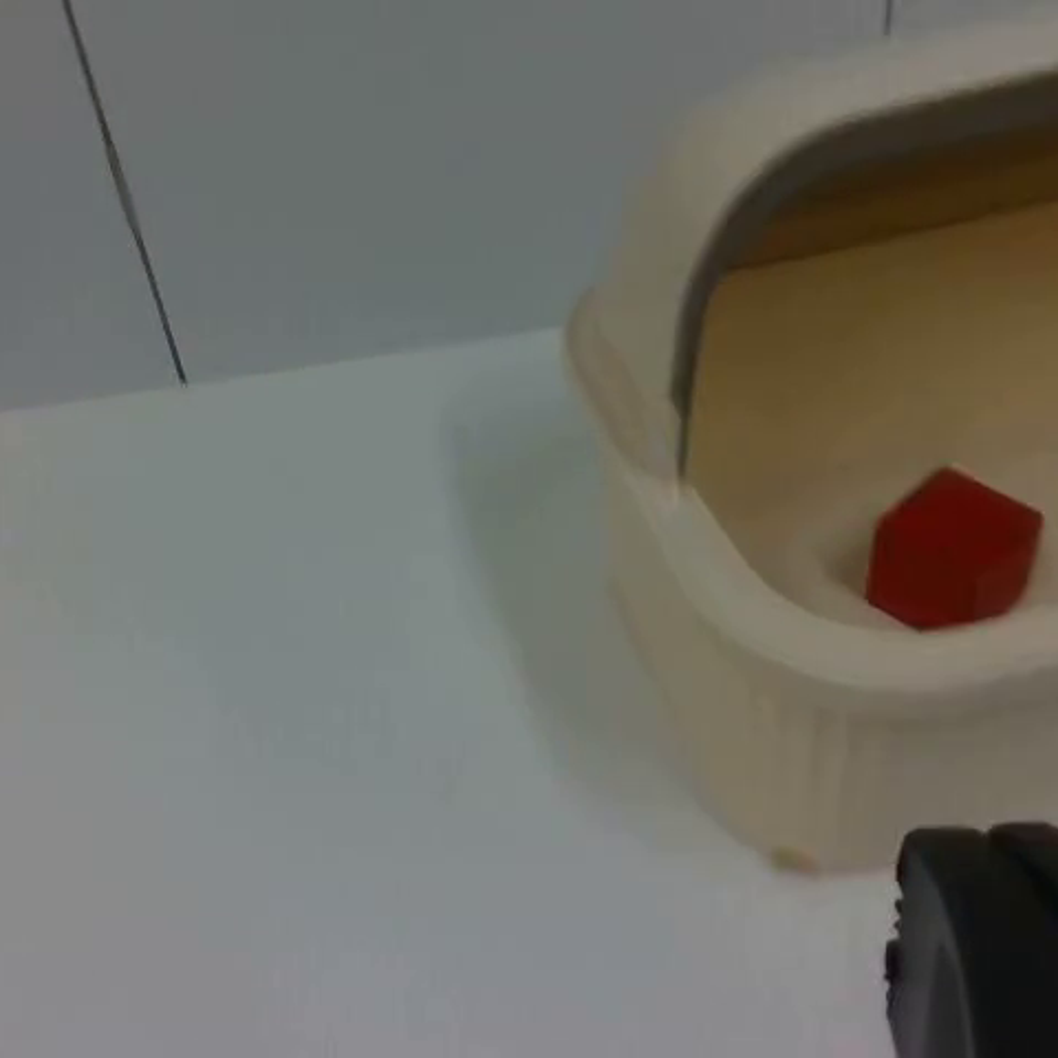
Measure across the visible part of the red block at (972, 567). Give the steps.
Physical size ~ 7.0 cm
Opposite edges: (878, 520), (1024, 593)
Apparent size = sqrt((1024 - 878)**2 + (593 - 520)**2) = 163 px
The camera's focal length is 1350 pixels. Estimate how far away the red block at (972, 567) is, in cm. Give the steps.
Depth = focal length * physical size / apparent size = 1350 * 7.0 / 163 = 58.0 cm
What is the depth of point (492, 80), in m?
0.669
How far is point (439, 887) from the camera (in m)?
0.522
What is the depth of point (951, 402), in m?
0.657
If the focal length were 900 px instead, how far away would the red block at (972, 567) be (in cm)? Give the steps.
Depth = focal length * physical size / apparent size = 900 * 7.0 / 163 = 38.7 cm
